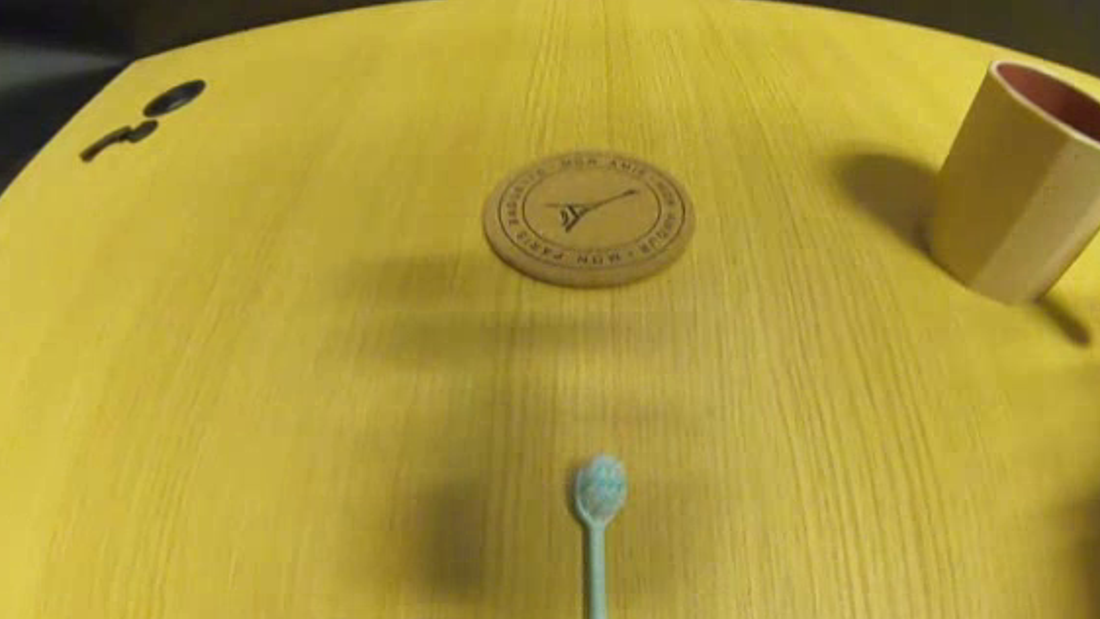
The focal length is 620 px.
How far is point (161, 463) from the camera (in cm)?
20.7
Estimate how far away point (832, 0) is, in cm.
39.7
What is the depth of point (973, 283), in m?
0.245
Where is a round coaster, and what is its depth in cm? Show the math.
Position in the image: (586, 210)
Edges: (484, 218), (691, 218)
Size in the image = 691 − 484 = 207 px
Real size ≈ 9.4 cm
Depth = focal length × real size ÷ size in the image = 620 × 9.4 ÷ 207 = 28.2 cm
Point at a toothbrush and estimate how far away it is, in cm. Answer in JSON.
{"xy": [603, 475], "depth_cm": 20.3}
